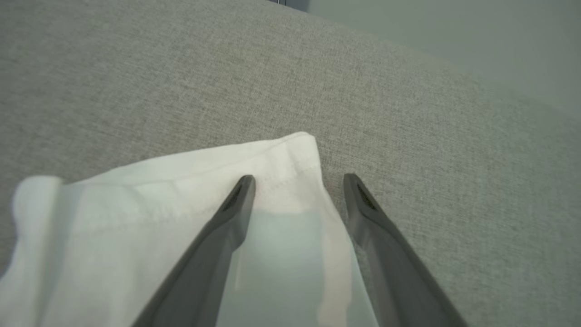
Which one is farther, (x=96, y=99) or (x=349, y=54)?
(x=349, y=54)

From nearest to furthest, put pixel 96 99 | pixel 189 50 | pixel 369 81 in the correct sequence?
pixel 96 99 → pixel 189 50 → pixel 369 81

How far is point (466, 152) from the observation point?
0.490 feet

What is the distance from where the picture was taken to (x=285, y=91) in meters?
0.134

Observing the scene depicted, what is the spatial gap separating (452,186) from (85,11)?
0.248 meters

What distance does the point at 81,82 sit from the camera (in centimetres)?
11.1

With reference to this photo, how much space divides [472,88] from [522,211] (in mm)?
98

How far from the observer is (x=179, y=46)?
0.428 feet

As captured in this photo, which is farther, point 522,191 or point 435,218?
point 522,191

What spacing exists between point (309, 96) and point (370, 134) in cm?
4.4

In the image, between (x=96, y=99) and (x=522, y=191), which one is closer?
(x=96, y=99)

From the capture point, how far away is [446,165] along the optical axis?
0.464ft

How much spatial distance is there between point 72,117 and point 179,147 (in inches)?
2.12

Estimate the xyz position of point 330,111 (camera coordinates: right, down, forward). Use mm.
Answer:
(25, -31, 136)

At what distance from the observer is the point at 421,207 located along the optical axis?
127mm

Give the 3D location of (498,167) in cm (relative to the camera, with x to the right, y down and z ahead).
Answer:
(14.6, 0.3, 15.2)

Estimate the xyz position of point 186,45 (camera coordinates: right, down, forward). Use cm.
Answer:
(-6.1, -7.0, 13.2)

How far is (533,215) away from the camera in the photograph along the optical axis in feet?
0.479

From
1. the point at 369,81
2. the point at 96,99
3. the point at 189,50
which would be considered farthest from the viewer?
the point at 369,81

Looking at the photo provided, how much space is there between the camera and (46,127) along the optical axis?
0.101m

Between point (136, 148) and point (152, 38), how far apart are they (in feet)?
0.232

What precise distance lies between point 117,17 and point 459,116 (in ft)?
0.775

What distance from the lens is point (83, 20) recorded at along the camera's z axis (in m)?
0.124
